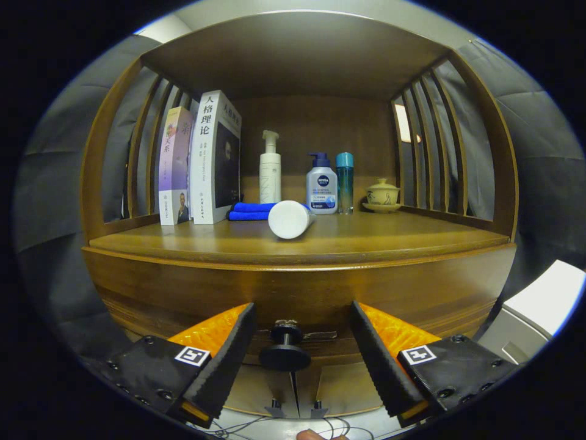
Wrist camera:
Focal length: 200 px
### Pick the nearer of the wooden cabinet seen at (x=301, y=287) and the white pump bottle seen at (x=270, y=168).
Closer: the wooden cabinet

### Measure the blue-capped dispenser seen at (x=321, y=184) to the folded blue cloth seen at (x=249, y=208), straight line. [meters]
Looks like 0.14m.

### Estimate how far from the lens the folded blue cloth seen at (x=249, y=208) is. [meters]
That's 0.33m.

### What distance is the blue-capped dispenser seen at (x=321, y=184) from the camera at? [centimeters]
About 37cm from the camera.

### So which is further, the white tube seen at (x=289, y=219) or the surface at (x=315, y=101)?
Farther: the surface at (x=315, y=101)

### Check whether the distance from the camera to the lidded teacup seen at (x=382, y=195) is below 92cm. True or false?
true

